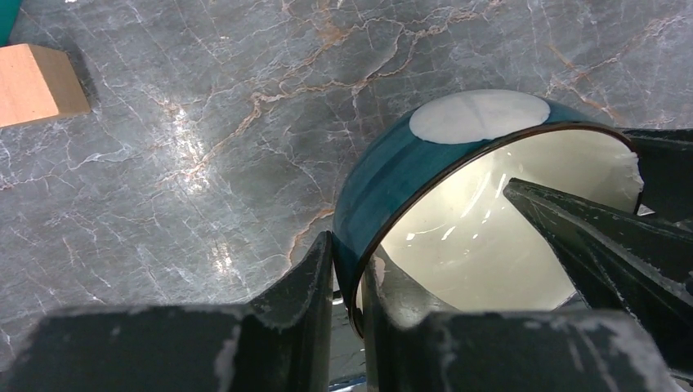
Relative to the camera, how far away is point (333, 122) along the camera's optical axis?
17.7 cm

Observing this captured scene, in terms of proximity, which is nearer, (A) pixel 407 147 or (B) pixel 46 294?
(A) pixel 407 147

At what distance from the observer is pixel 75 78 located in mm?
146

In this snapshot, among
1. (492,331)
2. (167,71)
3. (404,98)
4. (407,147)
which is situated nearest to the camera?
(492,331)

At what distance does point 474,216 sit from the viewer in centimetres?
16.8

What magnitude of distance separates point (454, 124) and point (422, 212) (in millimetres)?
61

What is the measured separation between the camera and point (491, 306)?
0.168 meters

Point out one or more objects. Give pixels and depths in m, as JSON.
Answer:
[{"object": "bowl", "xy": [373, 181], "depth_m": 0.117}]

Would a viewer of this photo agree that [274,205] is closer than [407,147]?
No

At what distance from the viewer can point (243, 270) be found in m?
0.188

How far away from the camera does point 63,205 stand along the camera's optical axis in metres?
0.160

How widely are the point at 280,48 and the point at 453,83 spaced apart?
0.295 ft

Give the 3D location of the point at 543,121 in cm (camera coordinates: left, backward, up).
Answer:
(-5.9, -10.7, 2.3)

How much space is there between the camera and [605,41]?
19.9 centimetres

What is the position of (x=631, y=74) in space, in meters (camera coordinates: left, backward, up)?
(-0.167, -0.209, 0.073)

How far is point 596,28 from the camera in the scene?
0.196 m

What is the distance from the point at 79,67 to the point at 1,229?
0.269 ft

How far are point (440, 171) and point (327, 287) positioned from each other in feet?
0.149
